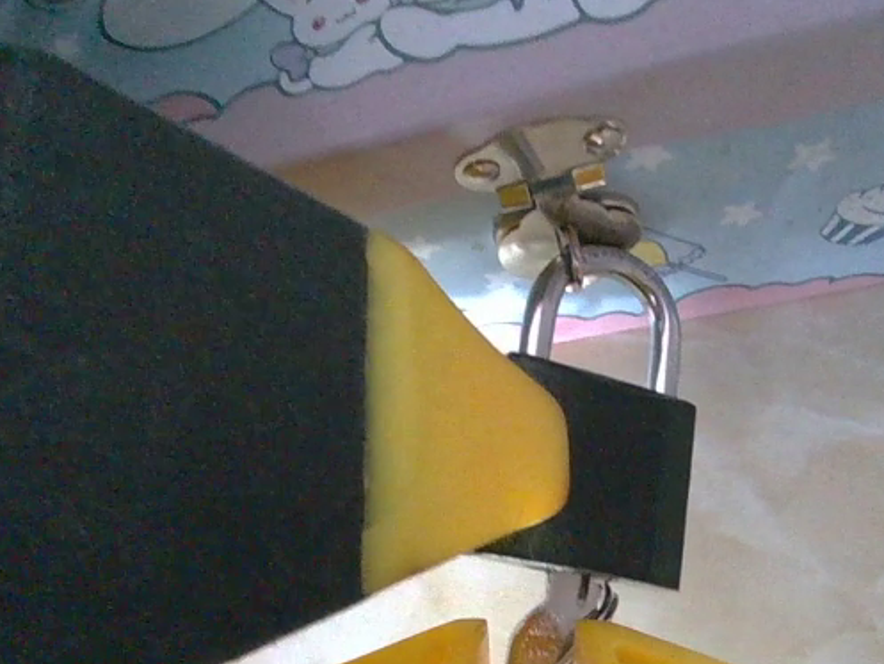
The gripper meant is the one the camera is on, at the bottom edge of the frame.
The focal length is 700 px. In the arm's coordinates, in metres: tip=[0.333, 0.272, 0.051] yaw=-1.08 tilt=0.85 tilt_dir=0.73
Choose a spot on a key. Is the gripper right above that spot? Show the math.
Key: at (554, 655)
Going straight down, the gripper lands at: (538, 656)
Offset right in the image ~ 0.002 m
Offset up in the image ~ 0.000 m
Image right, in the arm's axes = (cos(yaw), sin(yaw)) = (cos(-1.08), sin(-1.08)) = (0.471, -0.882)
Image up, in the arm's axes = (-sin(yaw), cos(yaw)) = (0.882, 0.471)
Move = offset right * image right + offset up * image up = 0.002 * (0.471, -0.882) + 0.000 * (0.882, 0.471) = (0.001, -0.002) m
New position = tip + move = (0.333, 0.272) + (0.001, -0.002) = (0.334, 0.270) m
Distance to move = sqrt(0.001**2 + (-0.002)**2) = 0.002 m
Lined up (within 0.02 m)? 0.002 < 0.02, so yes
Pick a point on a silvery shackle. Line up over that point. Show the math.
Silvery shackle: at (666, 323)
Going straight down, the gripper lands at: (538, 656)
Offset right in the image ~ 0.020 m
Offset up in the image ~ 0.050 m
Image right, in the arm's axes = (cos(yaw), sin(yaw)) = (cos(-1.08), sin(-1.08)) = (0.471, -0.882)
Image up, in the arm's axes = (-sin(yaw), cos(yaw)) = (0.882, 0.471)
Move = offset right * image right + offset up * image up = 0.020 * (0.471, -0.882) + 0.050 * (0.882, 0.471) = (0.054, 0.006) m
New position = tip + move = (0.333, 0.272) + (0.054, 0.006) = (0.387, 0.278) m
Distance to move = sqrt(0.054**2 + 0.006**2) = 0.054 m
Lined up before moving (within 0.02 m)? 0.054 >= 0.02, so no
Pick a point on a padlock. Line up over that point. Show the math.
Padlock: at (618, 474)
Going straight down, the gripper lands at: (538, 656)
Offset right in the image ~ 0.013 m
Offset up in the image ~ 0.024 m
Image right, in the arm's axes = (cos(yaw), sin(yaw)) = (cos(-1.08), sin(-1.08)) = (0.471, -0.882)
Image up, in the arm's axes = (-sin(yaw), cos(yaw)) = (0.882, 0.471)
Move = offset right * image right + offset up * image up = 0.013 * (0.471, -0.882) + 0.024 * (0.882, 0.471) = (0.027, 0.000) m
New position = tip + move = (0.333, 0.272) + (0.027, 0.000) = (0.360, 0.272) m
Distance to move = sqrt(0.027**2 + 0.000**2) = 0.027 m
Lined up before moving (within 0.02 m)? 0.027 >= 0.02, so no
